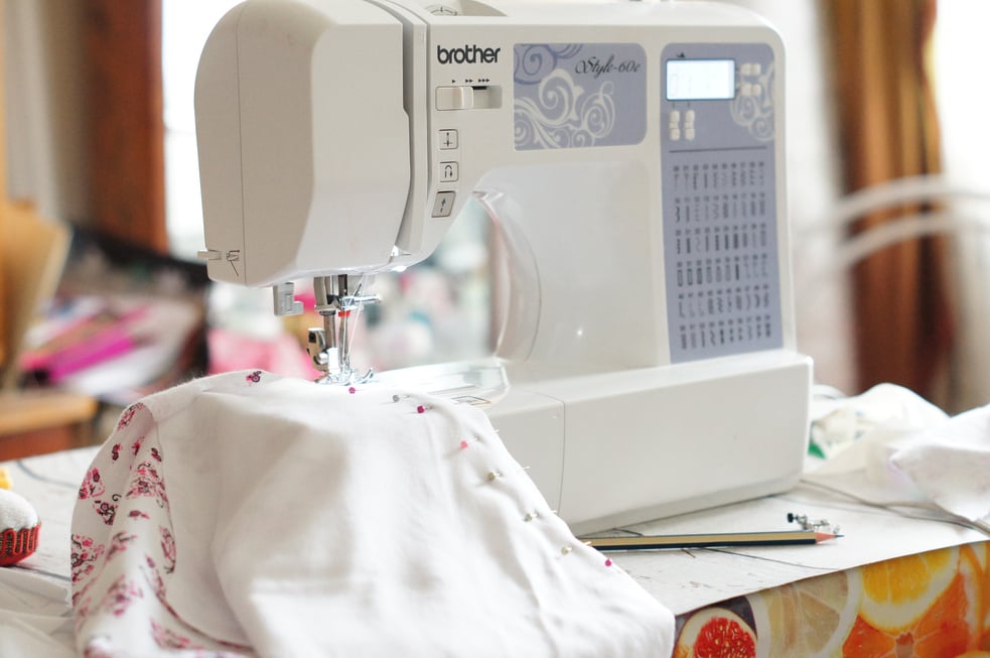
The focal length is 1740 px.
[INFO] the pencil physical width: 6 millimetres.
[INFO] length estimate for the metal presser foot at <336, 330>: 60 millimetres.
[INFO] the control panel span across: 69 millimetres.
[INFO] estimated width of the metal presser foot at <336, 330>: 22 millimetres.
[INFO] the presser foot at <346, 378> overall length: 33 millimetres.
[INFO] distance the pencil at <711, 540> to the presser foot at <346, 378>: 223 millimetres.
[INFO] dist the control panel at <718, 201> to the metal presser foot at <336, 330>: 263 millimetres.
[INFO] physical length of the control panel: 190 millimetres.
